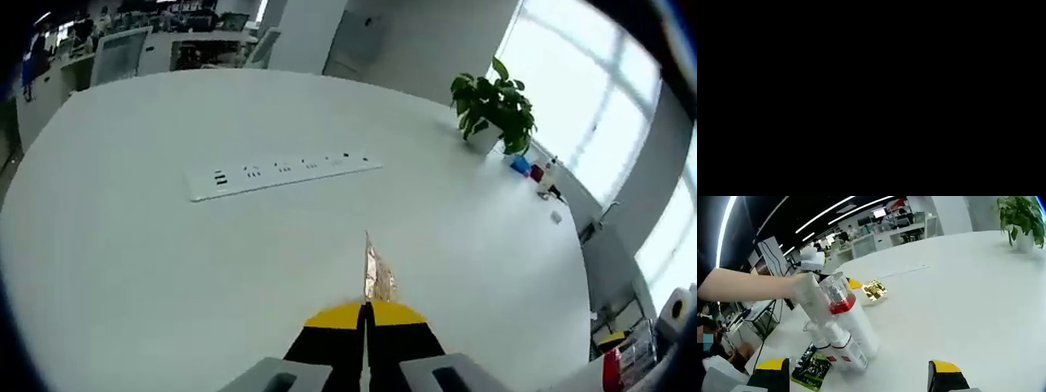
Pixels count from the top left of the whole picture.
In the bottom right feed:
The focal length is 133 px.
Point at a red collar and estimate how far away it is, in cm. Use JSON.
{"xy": [844, 306], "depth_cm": 18.7}
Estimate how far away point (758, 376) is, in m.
0.065
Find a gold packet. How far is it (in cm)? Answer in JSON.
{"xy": [873, 290], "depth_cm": 40.1}
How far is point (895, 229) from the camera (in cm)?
267.7
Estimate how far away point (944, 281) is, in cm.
33.5
